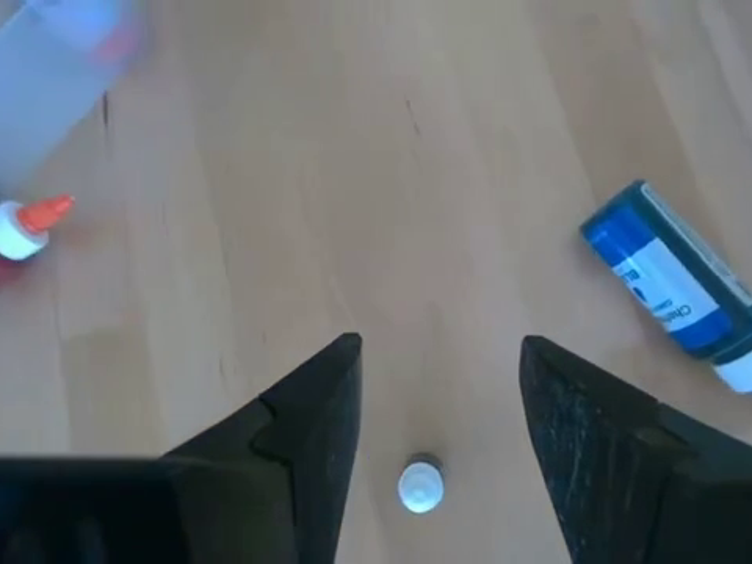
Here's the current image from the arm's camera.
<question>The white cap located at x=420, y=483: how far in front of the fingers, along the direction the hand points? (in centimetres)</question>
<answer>6.5 centimetres</answer>
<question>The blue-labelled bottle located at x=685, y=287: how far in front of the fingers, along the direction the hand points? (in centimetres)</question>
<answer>9.5 centimetres</answer>
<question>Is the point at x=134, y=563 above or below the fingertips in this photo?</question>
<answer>below</answer>
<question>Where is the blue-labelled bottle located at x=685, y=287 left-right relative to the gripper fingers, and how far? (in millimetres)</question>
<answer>right by 107 millimetres</answer>
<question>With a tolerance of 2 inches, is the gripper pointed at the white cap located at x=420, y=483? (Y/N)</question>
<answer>N</answer>
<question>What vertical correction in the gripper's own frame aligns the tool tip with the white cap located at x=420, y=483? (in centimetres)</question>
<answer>down by 8.9 centimetres</answer>
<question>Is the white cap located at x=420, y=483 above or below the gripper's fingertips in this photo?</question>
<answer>below</answer>
